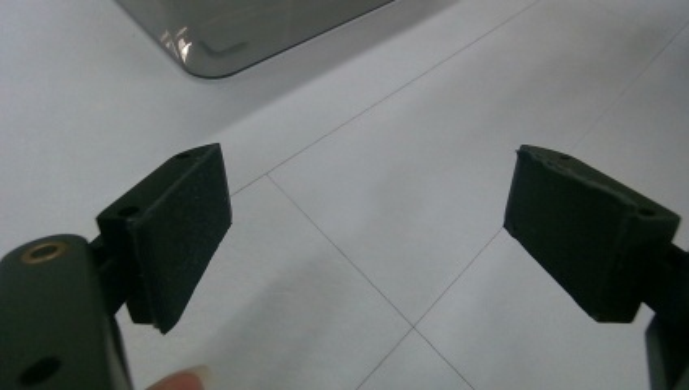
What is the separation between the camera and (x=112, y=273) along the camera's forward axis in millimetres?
69

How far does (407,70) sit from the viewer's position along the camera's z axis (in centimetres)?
21.8

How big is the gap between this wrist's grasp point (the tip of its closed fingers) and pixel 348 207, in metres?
0.06

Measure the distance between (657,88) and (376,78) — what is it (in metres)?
0.19

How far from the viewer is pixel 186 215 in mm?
81

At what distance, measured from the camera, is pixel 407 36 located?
23.6 centimetres

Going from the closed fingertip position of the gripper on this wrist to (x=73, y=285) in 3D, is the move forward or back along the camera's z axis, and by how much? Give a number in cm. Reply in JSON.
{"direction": "back", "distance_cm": 5.0}

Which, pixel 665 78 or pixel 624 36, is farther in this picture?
pixel 624 36

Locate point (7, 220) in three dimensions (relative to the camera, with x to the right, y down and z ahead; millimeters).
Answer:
(-136, 10, 142)

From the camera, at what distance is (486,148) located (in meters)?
0.19

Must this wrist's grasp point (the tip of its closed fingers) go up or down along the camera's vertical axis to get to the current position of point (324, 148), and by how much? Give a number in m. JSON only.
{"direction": "up", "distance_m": 0.019}

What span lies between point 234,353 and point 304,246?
4.8 centimetres

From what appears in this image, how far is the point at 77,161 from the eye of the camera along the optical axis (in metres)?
0.16

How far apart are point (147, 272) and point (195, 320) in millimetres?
68

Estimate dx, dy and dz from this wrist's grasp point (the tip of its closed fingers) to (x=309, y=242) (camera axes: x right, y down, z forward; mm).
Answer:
(-20, 25, 42)

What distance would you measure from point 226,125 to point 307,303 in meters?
0.10

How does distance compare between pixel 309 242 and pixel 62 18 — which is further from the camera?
pixel 62 18

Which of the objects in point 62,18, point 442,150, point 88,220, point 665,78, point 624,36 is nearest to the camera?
point 88,220

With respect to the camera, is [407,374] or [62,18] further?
[62,18]

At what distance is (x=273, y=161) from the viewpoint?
0.560 ft

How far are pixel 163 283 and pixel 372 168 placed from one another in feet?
0.39

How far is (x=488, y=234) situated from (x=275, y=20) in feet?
0.61

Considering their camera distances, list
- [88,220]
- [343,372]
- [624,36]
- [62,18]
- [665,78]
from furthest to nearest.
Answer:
[624,36] > [665,78] > [62,18] > [88,220] > [343,372]

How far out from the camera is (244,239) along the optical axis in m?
0.15

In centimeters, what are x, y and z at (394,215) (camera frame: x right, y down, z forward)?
(2.3, 0.9, 16.2)

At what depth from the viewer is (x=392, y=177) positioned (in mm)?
173

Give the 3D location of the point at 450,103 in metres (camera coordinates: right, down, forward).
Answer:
(0.062, -0.054, 0.206)
